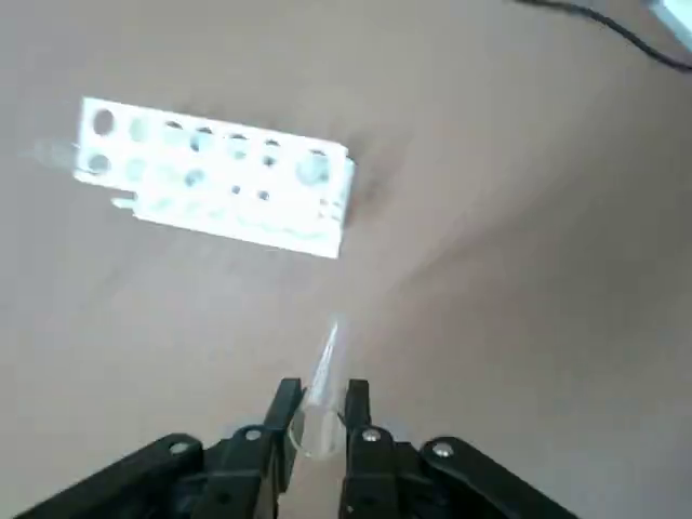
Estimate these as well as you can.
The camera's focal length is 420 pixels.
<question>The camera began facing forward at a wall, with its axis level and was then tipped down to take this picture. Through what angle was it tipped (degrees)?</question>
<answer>Approximately 82 deg.</answer>
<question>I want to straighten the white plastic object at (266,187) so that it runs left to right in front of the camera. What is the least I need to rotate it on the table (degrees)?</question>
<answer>Approximately 11 deg.</answer>
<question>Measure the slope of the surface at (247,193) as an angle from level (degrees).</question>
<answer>Approximately 1 deg.</answer>
